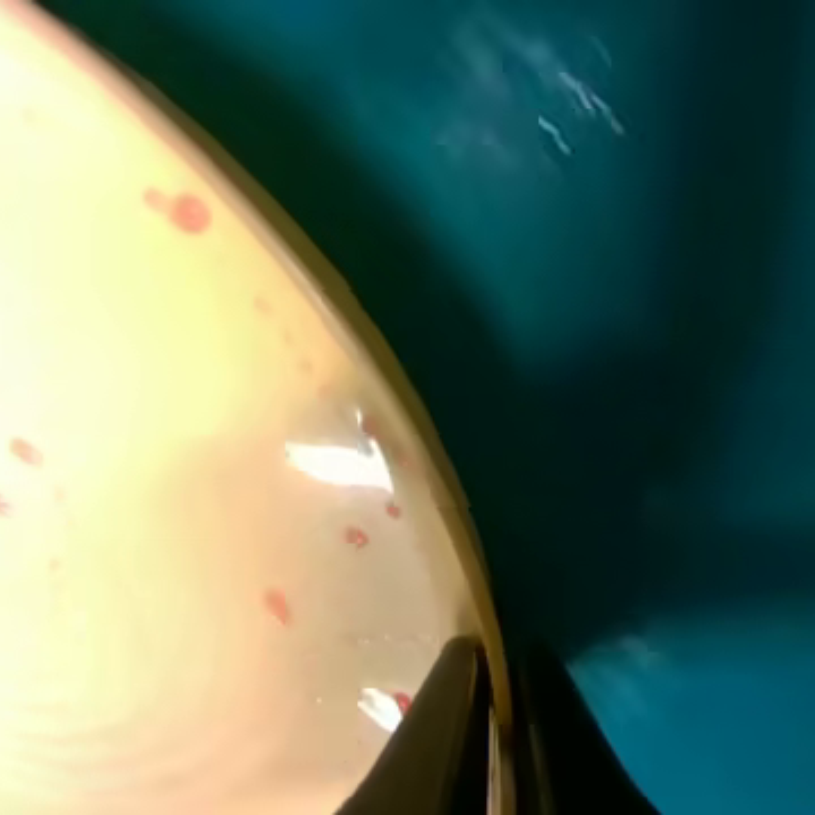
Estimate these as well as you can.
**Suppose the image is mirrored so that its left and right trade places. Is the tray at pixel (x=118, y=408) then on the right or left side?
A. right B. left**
A

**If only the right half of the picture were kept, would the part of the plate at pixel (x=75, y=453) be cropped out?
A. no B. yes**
B

